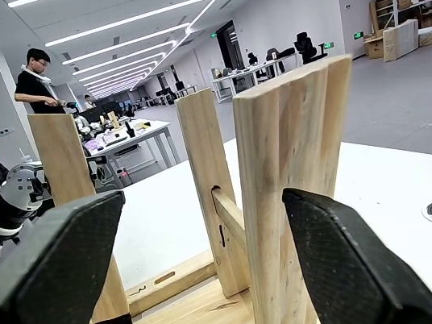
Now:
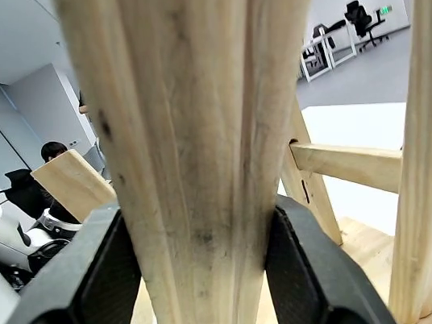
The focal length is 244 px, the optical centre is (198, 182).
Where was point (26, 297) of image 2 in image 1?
on the gripper
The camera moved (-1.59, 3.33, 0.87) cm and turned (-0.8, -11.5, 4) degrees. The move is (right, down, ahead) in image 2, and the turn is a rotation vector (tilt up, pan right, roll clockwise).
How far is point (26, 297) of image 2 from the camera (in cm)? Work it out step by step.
Same point in image 1: it moves with the camera, so can't triangulate
Estimated depth ≈ 5.2 cm
